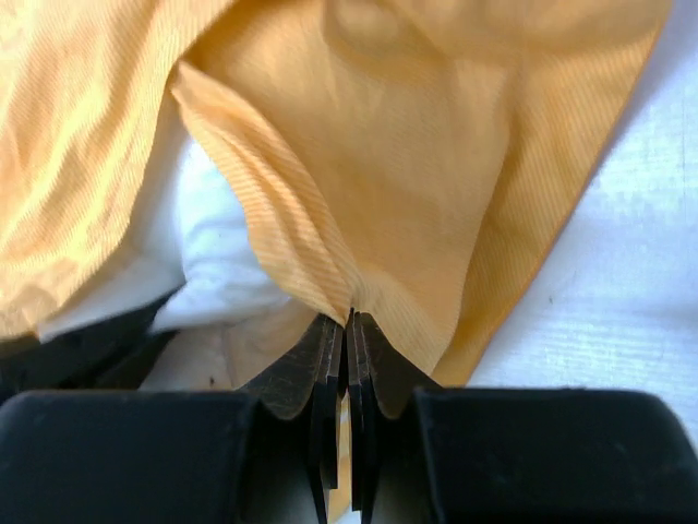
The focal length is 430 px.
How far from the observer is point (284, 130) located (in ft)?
0.57

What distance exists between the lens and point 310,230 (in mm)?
147

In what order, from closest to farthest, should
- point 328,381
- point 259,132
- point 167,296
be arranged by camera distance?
point 328,381, point 259,132, point 167,296

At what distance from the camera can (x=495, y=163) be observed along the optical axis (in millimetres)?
192

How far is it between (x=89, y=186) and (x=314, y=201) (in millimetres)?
148

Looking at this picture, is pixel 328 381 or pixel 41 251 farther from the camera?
pixel 41 251

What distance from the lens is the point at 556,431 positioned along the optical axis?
3.2 centimetres

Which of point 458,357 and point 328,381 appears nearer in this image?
point 328,381

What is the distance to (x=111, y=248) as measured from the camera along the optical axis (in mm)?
226

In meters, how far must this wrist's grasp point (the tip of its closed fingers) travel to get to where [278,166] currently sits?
0.06

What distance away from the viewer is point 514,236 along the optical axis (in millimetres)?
199

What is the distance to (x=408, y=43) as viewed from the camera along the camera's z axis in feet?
0.59

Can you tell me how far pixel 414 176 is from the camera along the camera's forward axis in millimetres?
190

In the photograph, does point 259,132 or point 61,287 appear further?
point 61,287

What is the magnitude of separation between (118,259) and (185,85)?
0.11m

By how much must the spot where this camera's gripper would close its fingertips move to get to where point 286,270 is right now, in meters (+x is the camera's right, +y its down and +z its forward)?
(-0.017, -0.016, -0.009)

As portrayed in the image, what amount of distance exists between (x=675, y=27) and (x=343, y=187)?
13.9 centimetres

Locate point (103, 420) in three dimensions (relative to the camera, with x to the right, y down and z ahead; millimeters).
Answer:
(-18, 12, 32)

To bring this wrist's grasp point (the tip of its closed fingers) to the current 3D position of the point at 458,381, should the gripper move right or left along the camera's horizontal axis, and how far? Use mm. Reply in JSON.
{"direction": "right", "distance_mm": 59}

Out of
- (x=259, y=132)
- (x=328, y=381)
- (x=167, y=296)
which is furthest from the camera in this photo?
(x=167, y=296)

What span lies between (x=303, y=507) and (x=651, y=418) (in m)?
0.05

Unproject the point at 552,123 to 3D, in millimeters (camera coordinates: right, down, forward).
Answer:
(88, -58, 182)

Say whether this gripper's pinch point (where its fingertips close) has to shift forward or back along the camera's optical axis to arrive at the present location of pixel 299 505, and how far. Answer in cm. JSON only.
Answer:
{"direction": "back", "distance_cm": 9.0}

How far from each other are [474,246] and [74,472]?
0.19 meters

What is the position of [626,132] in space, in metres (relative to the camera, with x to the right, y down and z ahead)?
(0.114, -0.052, 0.174)

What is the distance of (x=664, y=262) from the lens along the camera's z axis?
0.561 feet

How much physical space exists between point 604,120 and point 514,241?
61 millimetres
